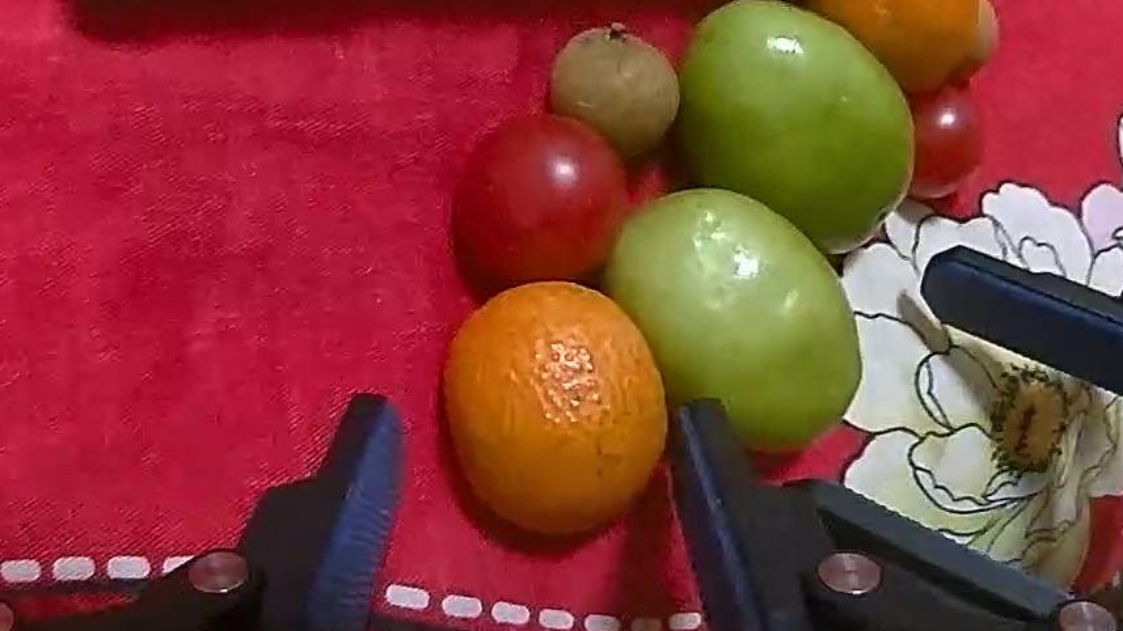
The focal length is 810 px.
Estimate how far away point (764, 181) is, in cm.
14.2
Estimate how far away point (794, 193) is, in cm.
14.2
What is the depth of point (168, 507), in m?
0.11
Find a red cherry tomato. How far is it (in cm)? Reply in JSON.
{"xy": [543, 185], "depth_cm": 12.6}
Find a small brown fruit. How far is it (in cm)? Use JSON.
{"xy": [615, 85], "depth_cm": 13.9}
